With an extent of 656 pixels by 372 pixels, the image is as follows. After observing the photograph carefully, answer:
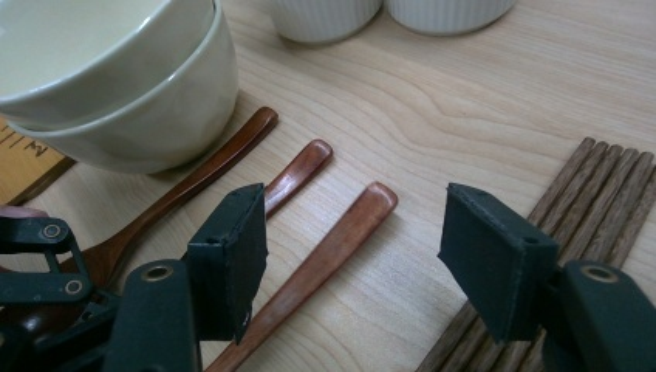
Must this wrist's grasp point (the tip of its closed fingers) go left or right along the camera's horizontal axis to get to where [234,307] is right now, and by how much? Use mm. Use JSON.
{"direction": "left", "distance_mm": 28}

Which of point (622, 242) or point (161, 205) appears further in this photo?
point (161, 205)

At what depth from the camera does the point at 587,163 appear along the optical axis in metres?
0.144

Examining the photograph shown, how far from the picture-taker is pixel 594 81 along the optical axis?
0.169 meters

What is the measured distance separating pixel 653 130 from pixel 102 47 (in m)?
0.293

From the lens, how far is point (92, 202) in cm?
20.9

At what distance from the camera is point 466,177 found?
0.518 ft

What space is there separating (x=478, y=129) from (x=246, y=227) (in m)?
0.138

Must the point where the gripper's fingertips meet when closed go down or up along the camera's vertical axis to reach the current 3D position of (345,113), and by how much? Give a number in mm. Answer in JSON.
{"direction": "up", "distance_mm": 49}

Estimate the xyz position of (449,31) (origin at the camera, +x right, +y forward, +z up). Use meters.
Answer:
(0.076, 0.207, 0.095)

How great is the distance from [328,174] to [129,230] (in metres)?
0.107

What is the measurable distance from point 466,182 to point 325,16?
14.0 cm

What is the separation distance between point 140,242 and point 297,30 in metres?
0.167

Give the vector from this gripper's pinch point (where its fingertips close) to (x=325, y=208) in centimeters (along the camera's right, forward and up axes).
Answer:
(-0.9, 5.4, -0.5)

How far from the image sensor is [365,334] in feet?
0.433

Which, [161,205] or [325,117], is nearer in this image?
[161,205]

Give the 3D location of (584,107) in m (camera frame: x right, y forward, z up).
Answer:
(0.126, 0.163, 0.038)

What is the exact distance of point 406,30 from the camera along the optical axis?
0.740 feet

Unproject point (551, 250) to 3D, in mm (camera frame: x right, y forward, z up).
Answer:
(45, 67, -13)

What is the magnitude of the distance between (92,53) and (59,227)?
127 mm

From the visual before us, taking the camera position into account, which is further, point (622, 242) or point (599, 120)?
point (599, 120)

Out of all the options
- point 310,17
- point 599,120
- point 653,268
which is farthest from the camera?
point 310,17

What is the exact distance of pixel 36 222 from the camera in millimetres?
125

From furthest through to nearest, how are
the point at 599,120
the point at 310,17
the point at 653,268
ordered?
the point at 310,17 → the point at 599,120 → the point at 653,268

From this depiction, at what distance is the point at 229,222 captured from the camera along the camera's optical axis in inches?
3.03

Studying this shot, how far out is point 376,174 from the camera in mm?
170

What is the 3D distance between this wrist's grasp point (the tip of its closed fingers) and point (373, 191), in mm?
44
